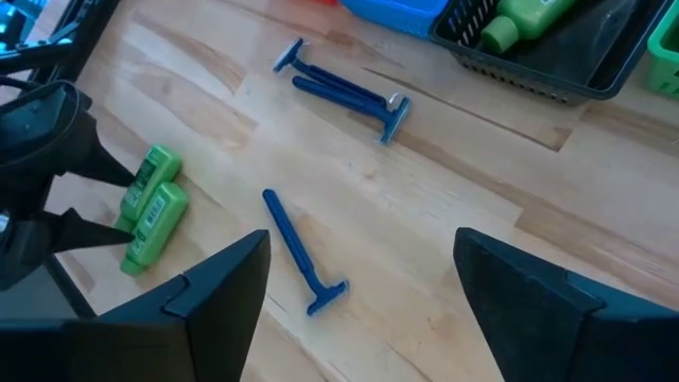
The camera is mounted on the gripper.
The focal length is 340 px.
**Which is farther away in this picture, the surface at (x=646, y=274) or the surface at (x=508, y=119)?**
surface at (x=508, y=119)

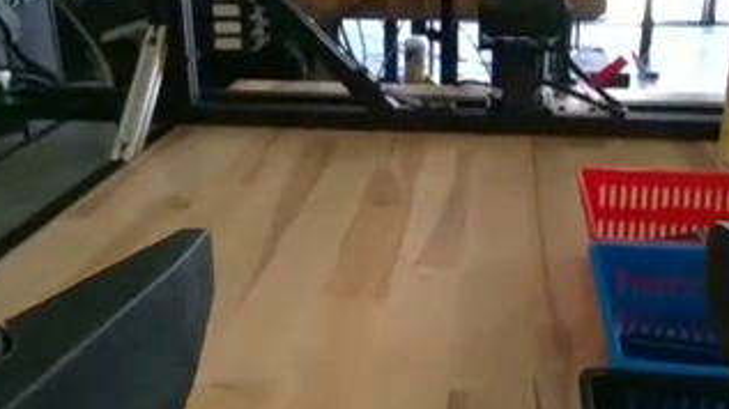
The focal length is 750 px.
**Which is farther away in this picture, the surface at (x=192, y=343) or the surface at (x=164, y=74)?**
surface at (x=164, y=74)

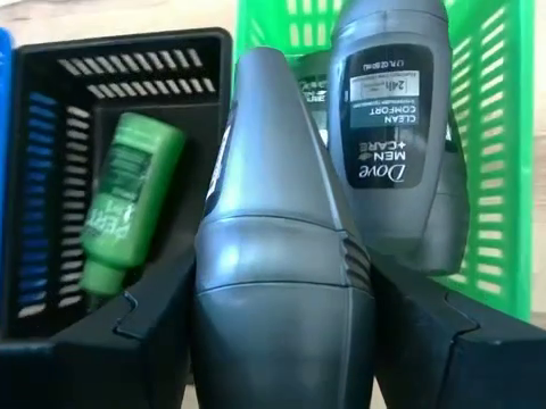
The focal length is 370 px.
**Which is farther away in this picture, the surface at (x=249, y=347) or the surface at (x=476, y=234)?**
surface at (x=476, y=234)

